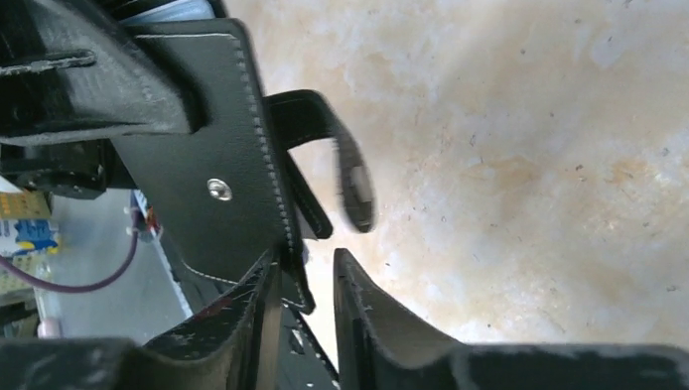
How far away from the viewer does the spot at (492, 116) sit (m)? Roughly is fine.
0.23
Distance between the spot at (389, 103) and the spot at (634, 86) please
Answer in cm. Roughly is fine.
13
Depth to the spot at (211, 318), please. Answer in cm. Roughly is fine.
8
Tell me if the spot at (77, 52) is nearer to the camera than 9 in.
Yes.
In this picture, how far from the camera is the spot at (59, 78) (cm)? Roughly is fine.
13
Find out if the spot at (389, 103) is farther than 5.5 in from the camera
Yes.
